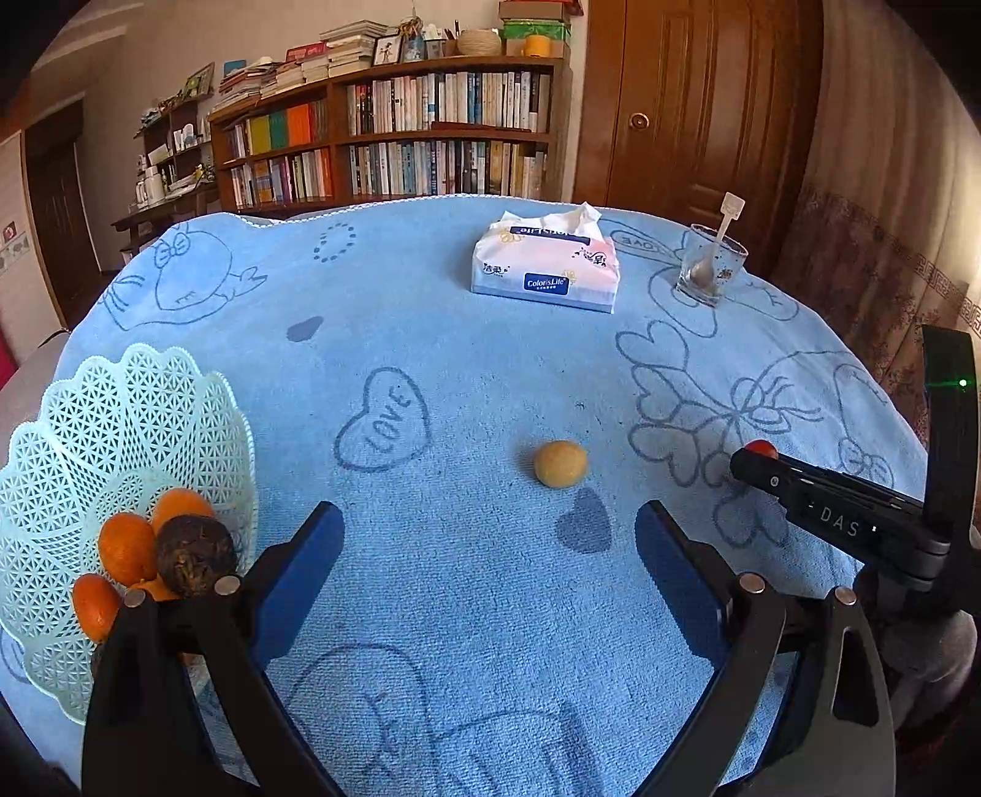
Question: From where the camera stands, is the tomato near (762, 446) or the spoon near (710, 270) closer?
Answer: The tomato

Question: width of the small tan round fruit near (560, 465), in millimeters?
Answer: 29 millimeters

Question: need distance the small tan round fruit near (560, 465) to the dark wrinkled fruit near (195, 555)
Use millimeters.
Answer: 175 millimeters

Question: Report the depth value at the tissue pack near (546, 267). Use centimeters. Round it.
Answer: 30 centimeters

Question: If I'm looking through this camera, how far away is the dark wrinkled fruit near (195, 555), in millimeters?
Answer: 108 millimeters

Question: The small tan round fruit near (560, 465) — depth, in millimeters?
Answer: 187 millimeters

